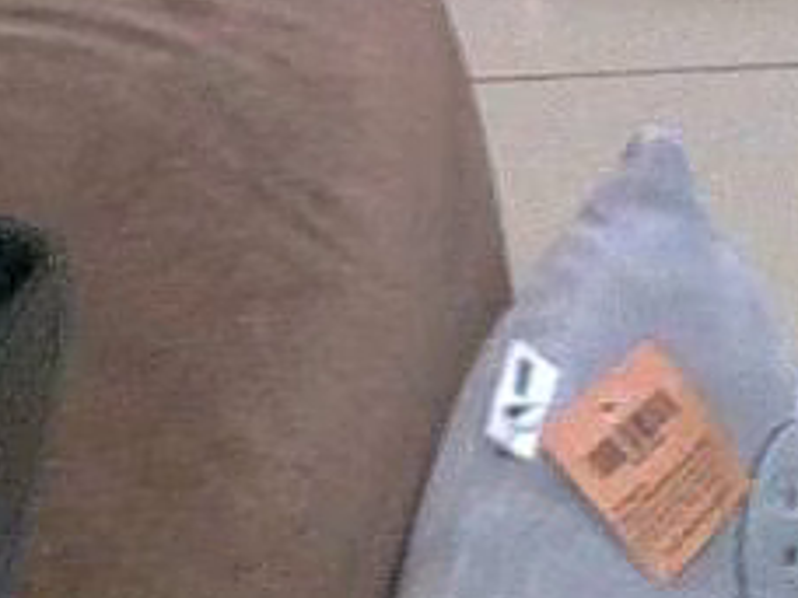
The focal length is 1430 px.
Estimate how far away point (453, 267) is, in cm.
45.5
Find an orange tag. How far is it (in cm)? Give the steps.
Position in the image: (638, 442)
Opposite edges: (593, 389), (714, 534)
Size in pixels = sqrt((714 - 593)^2 + (534 - 389)^2) = 189 px
True size: about 4.7 cm
Depth = focal length * true size / size in pixels = 1430 * 4.7 / 189 = 35.6 cm
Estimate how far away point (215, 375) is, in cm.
39.8
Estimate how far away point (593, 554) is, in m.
0.349
